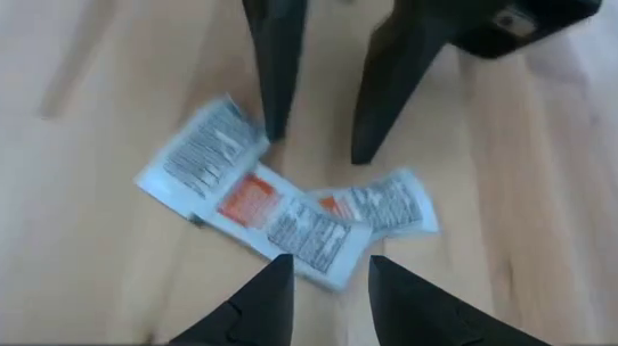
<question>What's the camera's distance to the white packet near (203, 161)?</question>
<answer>14.2 cm.</answer>
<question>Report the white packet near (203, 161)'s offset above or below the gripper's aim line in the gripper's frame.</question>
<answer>2.2 cm up.</answer>
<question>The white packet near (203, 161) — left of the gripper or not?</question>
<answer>Yes.</answer>
